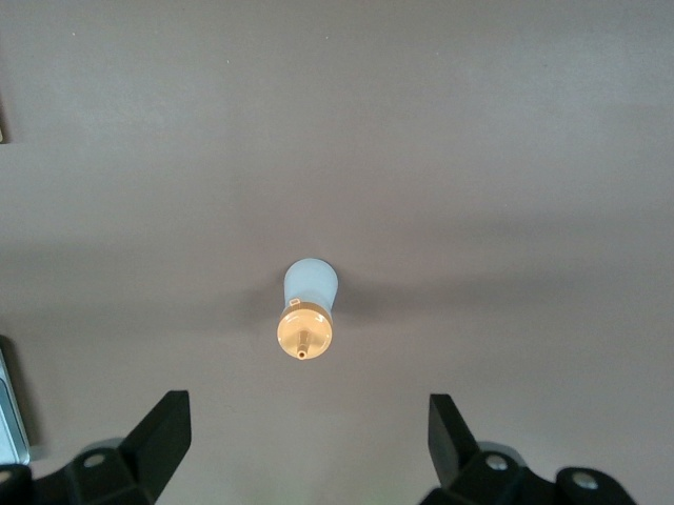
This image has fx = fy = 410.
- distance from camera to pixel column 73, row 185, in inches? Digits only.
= 20
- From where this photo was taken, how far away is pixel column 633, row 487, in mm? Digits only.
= 643
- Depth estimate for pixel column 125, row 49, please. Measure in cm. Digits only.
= 47
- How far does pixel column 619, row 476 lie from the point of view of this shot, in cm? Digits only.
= 64
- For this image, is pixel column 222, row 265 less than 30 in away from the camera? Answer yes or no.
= Yes
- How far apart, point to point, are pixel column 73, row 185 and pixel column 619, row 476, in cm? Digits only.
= 90
